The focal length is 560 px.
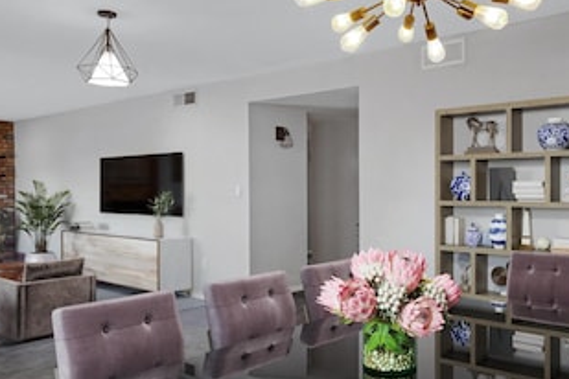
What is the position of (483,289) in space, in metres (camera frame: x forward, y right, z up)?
(3.90, 1.45, -0.73)

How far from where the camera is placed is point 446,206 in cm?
418

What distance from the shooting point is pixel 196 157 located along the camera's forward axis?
6.67 metres

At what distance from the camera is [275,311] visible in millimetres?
2418

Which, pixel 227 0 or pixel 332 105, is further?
pixel 332 105

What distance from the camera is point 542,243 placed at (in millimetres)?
3613

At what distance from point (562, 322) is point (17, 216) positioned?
9418 mm

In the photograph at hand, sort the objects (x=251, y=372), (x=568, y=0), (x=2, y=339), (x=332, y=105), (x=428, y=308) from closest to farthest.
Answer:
(x=428, y=308) < (x=251, y=372) < (x=568, y=0) < (x=2, y=339) < (x=332, y=105)

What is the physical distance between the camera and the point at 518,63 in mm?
3863

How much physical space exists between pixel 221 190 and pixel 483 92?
3.25m

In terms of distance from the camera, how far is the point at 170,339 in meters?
2.05

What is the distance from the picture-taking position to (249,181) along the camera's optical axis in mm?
6068

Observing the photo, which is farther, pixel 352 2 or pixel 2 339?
pixel 2 339

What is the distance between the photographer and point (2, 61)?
5604 mm

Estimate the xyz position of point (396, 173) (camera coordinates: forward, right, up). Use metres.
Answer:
(4.63, 0.96, 0.13)

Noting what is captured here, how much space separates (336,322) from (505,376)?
0.87 meters

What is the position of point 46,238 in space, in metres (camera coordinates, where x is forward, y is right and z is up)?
(8.86, -3.45, -0.72)

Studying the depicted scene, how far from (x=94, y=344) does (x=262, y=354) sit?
1.74 ft

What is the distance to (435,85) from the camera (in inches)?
171

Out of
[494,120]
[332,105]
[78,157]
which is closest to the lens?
[494,120]

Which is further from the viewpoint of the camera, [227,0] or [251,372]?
[227,0]

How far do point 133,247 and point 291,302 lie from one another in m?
4.52

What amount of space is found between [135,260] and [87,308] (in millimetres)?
4930
